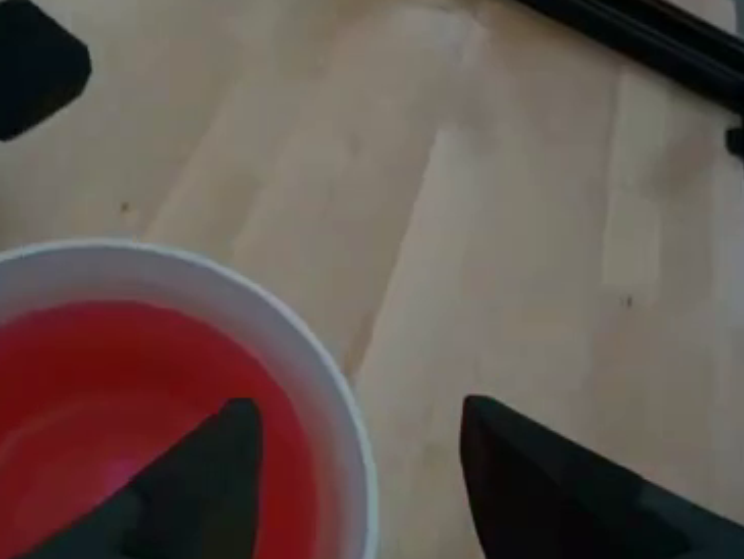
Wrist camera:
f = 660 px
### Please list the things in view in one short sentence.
A bowl with a red interior and a pale rim, a wooden surface, two dark gripper fingers, and black objects near the upper corners are in view.

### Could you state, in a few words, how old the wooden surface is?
The photo cannot show its age.

### tell me up or down in the wrist image to point at the red bowl @ (37, 453)
Tell me briefly.
Looks like down.

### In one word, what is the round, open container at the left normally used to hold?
Food

